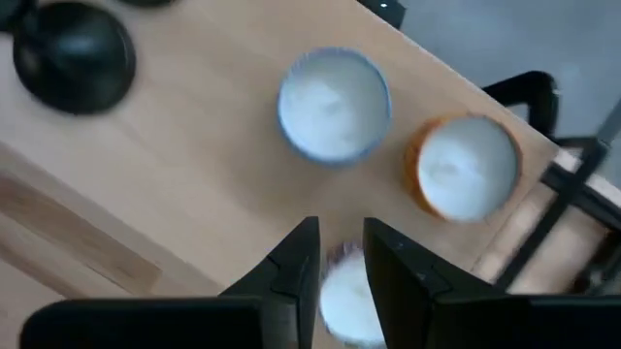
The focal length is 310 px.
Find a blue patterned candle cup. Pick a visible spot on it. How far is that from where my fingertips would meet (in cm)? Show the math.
Where the fingertips would meet: at (346, 228), depth ~ 10.9 cm
Blue patterned candle cup: at (335, 108), depth ~ 16.9 cm
Ahead = object depth - fingertip depth = 16.9 - 10.9 = 6.0 cm
Right of the fingertips ~ 0.0 cm
Down from the fingertips ~ -5.5 cm
Distance = sqrt(ahead**2 + right**2 + down**2) = sqrt(6.0**2 + 0.0**2 + (-5.5)**2) = 8.1 cm
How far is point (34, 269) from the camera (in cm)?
34.8
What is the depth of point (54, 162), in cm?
19.6
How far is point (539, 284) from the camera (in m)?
0.360
